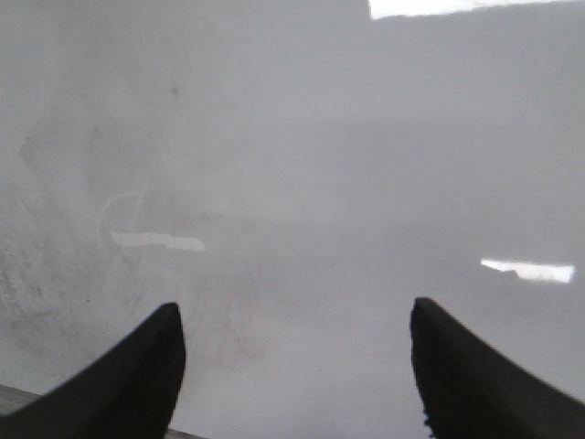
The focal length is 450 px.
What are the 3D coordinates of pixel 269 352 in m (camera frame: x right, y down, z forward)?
(-0.016, 0.083, 0.263)

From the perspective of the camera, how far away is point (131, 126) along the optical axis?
0.288 meters

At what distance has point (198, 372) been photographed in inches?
10.87

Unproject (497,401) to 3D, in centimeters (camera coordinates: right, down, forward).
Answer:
(3.2, 3.0, 7.1)

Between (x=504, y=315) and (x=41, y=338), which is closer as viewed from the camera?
(x=504, y=315)

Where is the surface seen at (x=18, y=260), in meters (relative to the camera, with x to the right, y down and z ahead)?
(-0.193, 0.035, 0.314)

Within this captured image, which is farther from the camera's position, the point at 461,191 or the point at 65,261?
the point at 65,261

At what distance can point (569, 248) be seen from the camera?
0.217m

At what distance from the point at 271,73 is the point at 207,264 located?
120 millimetres

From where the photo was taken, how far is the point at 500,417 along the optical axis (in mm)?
69

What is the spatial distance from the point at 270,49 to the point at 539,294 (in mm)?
194

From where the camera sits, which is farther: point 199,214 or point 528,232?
point 199,214

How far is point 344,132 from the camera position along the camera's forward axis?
0.248 metres

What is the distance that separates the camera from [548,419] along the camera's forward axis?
0.215 ft

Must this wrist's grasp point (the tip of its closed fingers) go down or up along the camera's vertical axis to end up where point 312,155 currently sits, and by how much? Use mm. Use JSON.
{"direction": "up", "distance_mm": 62}

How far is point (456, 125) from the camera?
0.756 feet

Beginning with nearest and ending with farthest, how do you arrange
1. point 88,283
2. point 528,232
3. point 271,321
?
point 528,232
point 271,321
point 88,283

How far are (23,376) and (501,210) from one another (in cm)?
32.6

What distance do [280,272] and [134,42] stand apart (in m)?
0.172

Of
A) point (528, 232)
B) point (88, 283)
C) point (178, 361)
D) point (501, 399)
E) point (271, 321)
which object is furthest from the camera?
point (88, 283)

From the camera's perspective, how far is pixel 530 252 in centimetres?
22.1

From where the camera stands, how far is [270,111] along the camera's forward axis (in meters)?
0.260

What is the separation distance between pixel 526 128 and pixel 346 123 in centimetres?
8.9

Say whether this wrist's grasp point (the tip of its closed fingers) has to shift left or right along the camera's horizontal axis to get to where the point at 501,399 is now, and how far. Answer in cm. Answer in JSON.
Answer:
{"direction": "right", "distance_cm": 3.2}

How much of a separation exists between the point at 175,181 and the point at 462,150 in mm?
168

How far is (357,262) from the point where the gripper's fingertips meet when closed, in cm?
13.3

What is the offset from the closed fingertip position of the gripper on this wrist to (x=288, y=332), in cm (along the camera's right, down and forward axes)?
(-0.5, 3.9, 14.2)
